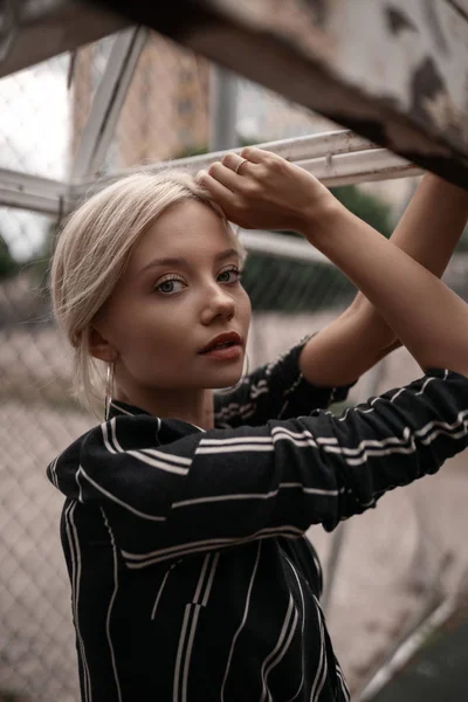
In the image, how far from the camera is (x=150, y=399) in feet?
2.92

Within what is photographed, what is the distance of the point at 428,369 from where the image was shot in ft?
2.43

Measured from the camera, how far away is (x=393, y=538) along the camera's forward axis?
3064 millimetres

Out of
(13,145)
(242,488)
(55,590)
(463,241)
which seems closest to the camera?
(242,488)

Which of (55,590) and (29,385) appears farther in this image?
(55,590)

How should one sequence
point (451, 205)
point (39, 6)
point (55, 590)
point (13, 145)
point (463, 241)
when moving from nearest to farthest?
point (39, 6), point (451, 205), point (13, 145), point (55, 590), point (463, 241)

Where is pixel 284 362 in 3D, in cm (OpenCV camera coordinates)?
(9, 2, 109)

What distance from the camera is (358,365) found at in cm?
101

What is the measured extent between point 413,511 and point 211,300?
2533 millimetres

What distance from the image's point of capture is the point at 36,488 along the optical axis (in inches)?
101

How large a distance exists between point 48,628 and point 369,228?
1841 mm

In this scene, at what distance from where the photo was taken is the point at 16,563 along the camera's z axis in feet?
7.39

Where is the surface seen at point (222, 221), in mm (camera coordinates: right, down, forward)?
(-16, -181, 884)

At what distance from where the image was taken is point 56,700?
176 centimetres

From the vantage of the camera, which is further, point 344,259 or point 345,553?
point 345,553

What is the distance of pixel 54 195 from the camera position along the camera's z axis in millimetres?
1360

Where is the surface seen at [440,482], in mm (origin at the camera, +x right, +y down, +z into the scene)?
(1043, 665, 3189)

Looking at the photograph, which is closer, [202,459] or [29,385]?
[202,459]

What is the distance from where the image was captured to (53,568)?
206 centimetres

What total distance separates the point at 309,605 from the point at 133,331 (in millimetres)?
437

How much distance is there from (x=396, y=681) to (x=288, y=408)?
1660 mm

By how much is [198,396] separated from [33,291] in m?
0.52

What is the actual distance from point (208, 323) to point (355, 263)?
198mm
